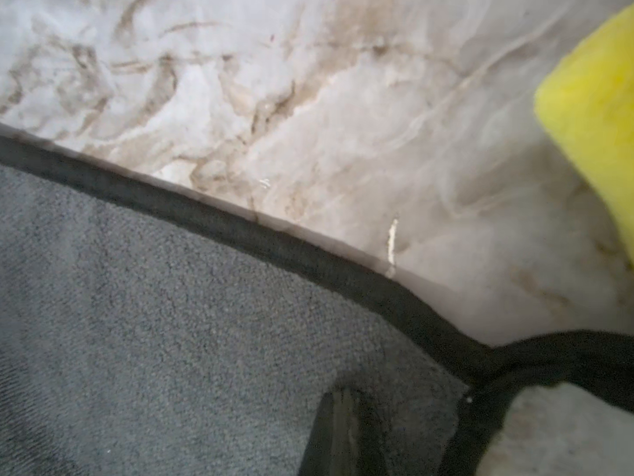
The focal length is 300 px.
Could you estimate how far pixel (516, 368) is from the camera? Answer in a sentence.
The z-distance from the camera to pixel (516, 368) is 76 millimeters.

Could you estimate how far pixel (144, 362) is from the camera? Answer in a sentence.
The z-distance from the camera to pixel (144, 362) is 121 millimeters.

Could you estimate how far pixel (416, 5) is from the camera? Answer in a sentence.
The z-distance from the camera to pixel (416, 5) is 73 millimeters.

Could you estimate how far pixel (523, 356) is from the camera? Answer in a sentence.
The z-distance from the camera to pixel (523, 356) is 75 millimeters.

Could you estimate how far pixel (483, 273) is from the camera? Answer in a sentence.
The z-distance from the camera to pixel (483, 273) is 77 millimeters.

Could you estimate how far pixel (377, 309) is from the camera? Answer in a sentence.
The z-distance from the camera to pixel (377, 309) is 89 millimeters.

